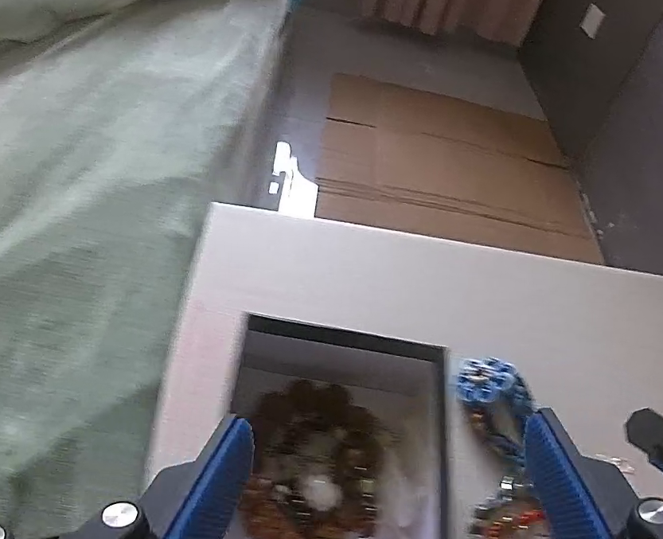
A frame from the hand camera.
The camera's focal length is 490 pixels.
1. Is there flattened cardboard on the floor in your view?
Yes, there is.
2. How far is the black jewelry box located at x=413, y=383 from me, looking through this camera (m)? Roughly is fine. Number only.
0.26
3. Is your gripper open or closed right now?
It's open.
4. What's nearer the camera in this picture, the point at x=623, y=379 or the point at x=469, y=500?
point at x=469, y=500
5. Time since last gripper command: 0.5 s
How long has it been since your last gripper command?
It has been 0.5 seconds since my last gripper command.
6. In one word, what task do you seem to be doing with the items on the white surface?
Sorting
